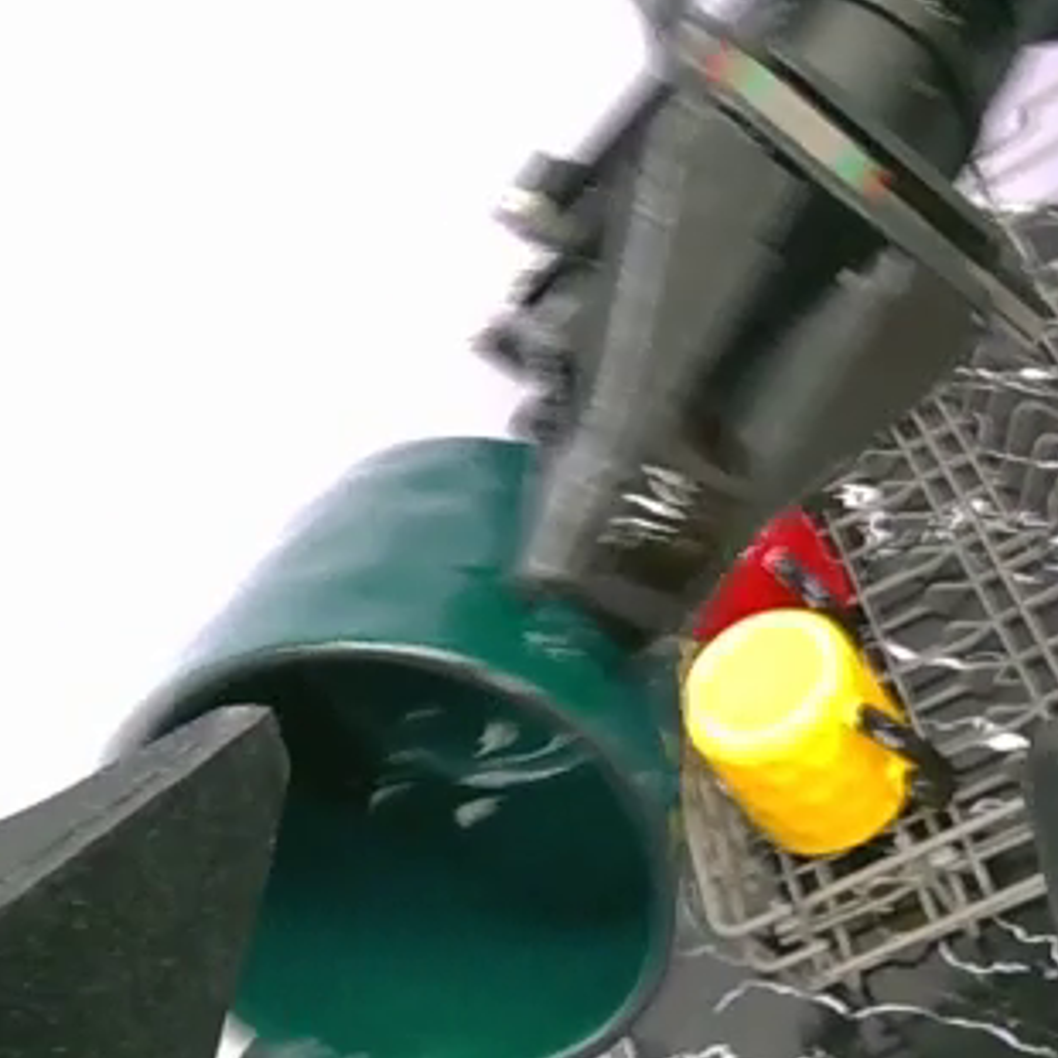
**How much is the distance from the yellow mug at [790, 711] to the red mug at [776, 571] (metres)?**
My estimate is 0.101 metres.

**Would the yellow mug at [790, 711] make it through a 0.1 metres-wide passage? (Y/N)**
Y

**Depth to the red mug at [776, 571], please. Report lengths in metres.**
Around 0.659 metres.

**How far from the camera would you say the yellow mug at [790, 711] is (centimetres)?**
Estimated at 57.9 centimetres.

